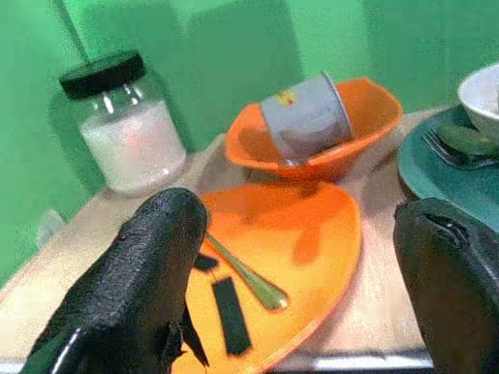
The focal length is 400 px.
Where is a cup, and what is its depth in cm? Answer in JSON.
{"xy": [306, 119], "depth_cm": 37.6}
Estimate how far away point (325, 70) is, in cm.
46.8
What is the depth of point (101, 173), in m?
0.521
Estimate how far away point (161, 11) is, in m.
0.469
